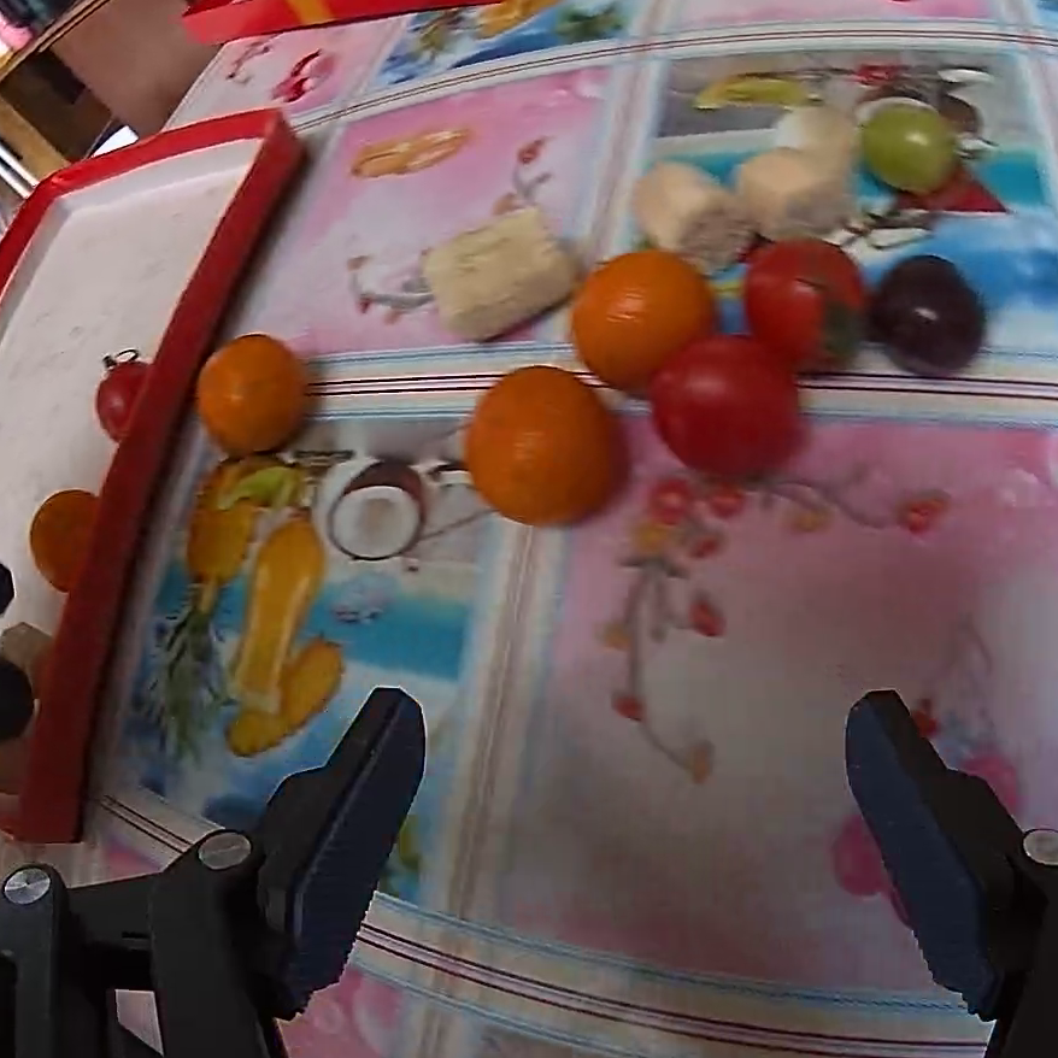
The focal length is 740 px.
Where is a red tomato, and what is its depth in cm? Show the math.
Position in the image: (721, 398)
Edges: (653, 414), (798, 401)
Size in pixels = √((798 − 653)² + (414 − 401)²) = 146 px
True size ≈ 3.1 cm
Depth = focal length × true size / size in pixels = 740 × 3.1 / 146 = 15.7 cm
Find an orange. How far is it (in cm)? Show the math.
Position in the image: (540, 446)
Edges: (486, 391), (600, 506)
Size in pixels = √((600 − 486)² + (506 − 391)²) = 162 px
True size ≈ 3.6 cm
Depth = focal length × true size / size in pixels = 740 × 3.6 / 162 = 16.4 cm
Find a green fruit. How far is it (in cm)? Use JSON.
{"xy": [909, 147], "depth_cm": 17.2}
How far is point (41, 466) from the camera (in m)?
0.242
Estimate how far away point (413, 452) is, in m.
0.199
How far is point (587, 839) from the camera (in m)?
0.148
